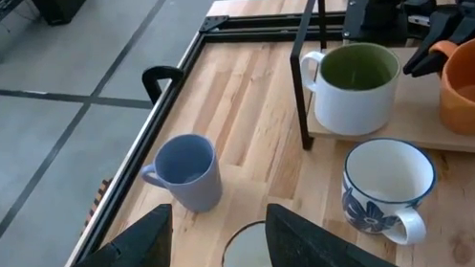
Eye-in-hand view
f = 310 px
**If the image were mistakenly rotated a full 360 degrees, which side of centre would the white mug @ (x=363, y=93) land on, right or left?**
right

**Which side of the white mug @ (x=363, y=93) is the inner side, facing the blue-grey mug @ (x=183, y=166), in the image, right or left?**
left

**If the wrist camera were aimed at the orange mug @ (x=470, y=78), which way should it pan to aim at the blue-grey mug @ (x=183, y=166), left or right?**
left

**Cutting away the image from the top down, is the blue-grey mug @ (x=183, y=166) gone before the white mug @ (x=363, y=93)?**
no

